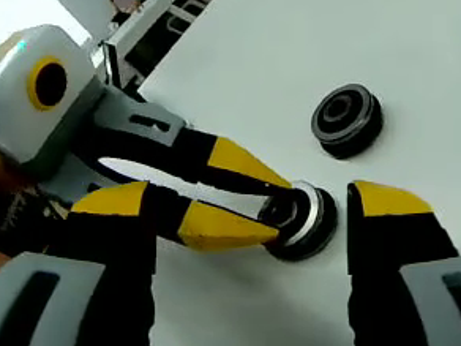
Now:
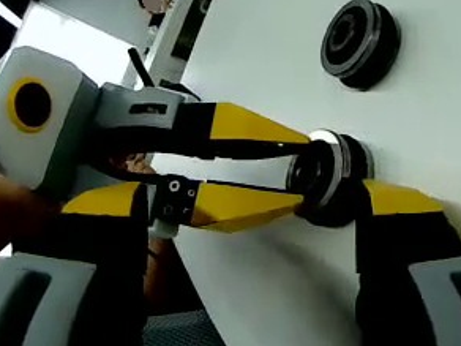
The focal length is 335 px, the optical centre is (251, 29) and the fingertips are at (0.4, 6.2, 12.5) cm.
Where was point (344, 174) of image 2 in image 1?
[316, 221]
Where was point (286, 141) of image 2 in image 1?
[272, 183]
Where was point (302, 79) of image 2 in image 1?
[289, 135]
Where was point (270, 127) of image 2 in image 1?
[261, 168]
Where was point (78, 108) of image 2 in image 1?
[83, 100]
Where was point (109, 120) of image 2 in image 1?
[108, 121]
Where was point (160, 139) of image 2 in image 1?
[152, 152]
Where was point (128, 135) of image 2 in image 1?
[123, 139]
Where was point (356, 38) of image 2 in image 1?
[348, 117]
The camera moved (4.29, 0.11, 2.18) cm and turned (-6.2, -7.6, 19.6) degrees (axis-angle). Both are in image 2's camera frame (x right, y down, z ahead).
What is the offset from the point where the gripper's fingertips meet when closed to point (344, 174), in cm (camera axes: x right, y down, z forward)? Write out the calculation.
Match in image 1: (316, 221)
Lens distortion: too large to triangulate
Depth by eye ≈ 12.0 cm
Right of the camera ≈ 3.7 cm
Down from the camera ≈ 5.7 cm
Offset = (right, down, depth) - fingertips = (3.7, 5.7, 12.0) - (0.4, 6.2, 12.5) = (3.3, -0.5, -0.5) cm
If I closed now, would that point be between the fingertips? maybe
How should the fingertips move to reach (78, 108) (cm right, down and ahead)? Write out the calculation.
Match in image 1: (83, 100)
Lens distortion: too large to triangulate
Depth by eye ≈ 14.9 cm
Right of the camera ≈ -8.7 cm
Down from the camera ≈ 3.9 cm
Offset = (right, down, depth) - fingertips = (-8.7, 3.9, 14.9) - (0.4, 6.2, 12.5) = (-9.1, -2.3, 2.4) cm
If I closed now, would that point be between the fingertips? no
